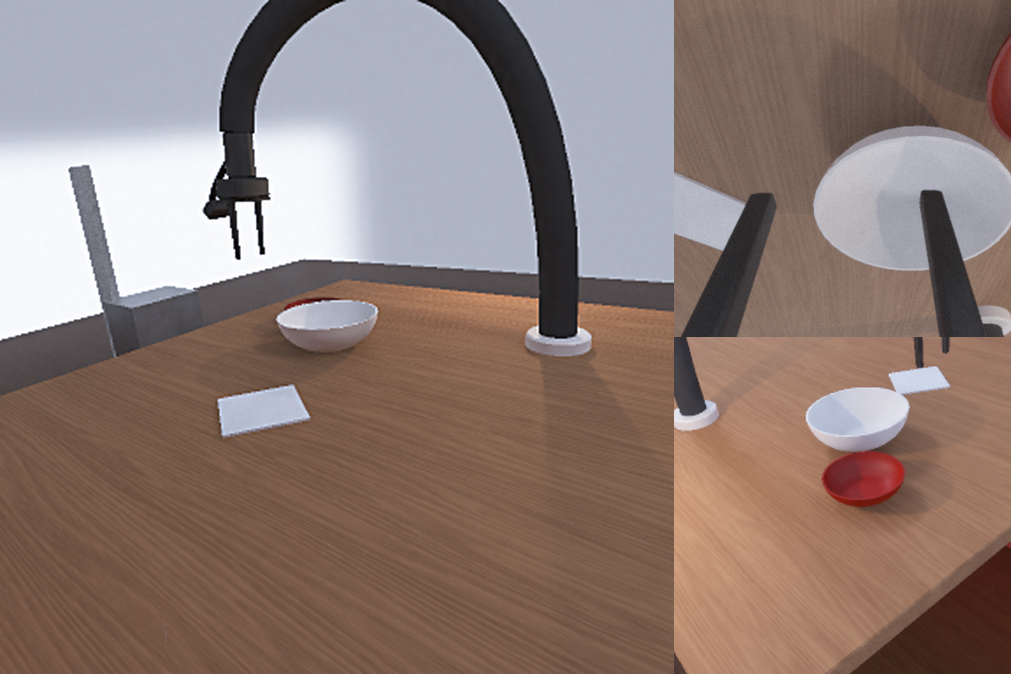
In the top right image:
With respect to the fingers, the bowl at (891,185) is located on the right.
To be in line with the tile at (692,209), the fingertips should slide 0.194 m left.
